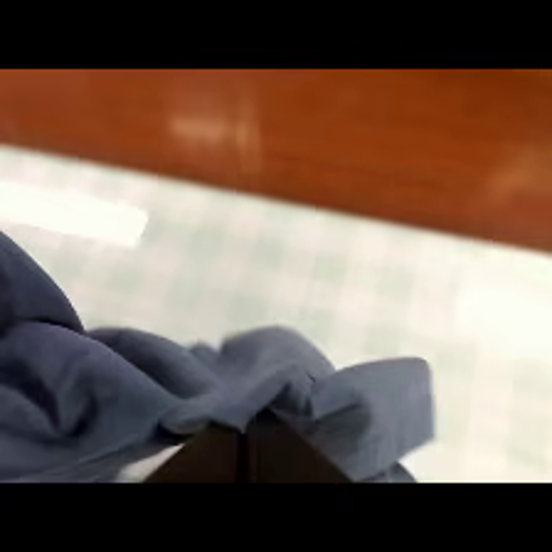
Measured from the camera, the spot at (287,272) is 68.1 cm away.
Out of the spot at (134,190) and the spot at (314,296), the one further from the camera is the spot at (134,190).
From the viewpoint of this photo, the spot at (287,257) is 69.1 cm away.
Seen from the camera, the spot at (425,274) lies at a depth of 66.4 cm.
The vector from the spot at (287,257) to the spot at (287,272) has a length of 2.2 cm.
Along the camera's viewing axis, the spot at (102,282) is 69.1 cm out.
